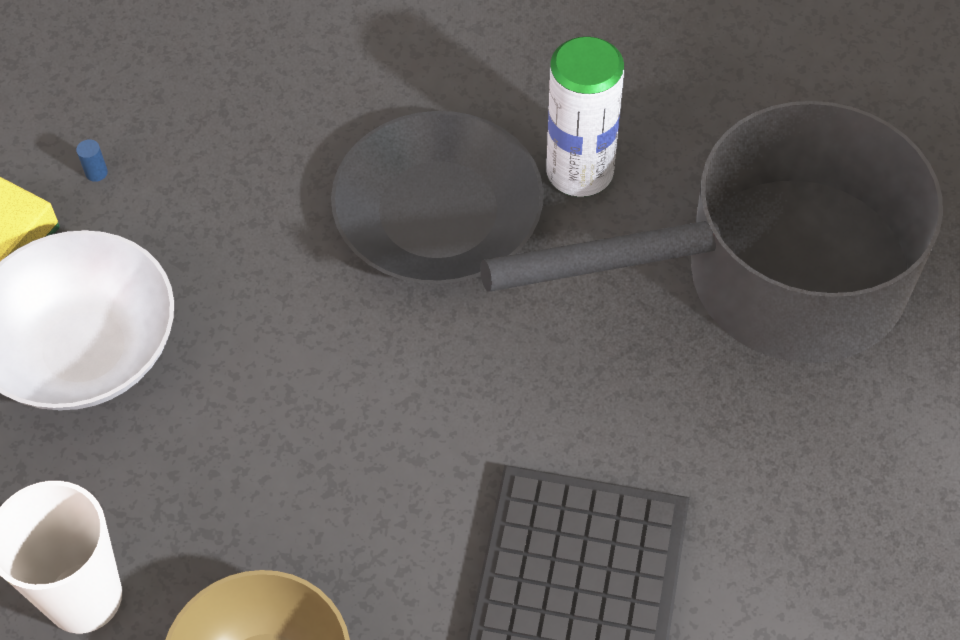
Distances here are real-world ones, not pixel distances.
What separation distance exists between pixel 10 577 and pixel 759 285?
529mm

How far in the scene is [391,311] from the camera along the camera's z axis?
1206mm

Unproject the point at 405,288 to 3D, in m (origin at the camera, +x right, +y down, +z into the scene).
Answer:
(-0.056, -0.024, 1.217)

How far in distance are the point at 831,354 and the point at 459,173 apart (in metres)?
0.32

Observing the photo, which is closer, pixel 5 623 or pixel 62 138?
pixel 5 623

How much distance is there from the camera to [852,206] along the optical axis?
49.05 inches

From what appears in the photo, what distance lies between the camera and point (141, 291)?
47.06 inches

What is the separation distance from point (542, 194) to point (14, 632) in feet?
1.62

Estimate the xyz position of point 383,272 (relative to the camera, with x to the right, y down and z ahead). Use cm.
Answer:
(-7.2, -3.5, 119.7)

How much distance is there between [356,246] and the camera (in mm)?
1211

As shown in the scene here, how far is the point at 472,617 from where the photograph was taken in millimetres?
1067

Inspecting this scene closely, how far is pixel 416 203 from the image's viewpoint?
1.25 m

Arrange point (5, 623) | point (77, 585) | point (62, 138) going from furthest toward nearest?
1. point (62, 138)
2. point (5, 623)
3. point (77, 585)

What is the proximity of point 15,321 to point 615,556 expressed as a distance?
47.3cm

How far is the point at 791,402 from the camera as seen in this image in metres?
1.16

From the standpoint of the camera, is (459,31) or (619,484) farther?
(459,31)

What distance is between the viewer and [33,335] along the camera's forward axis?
3.915ft
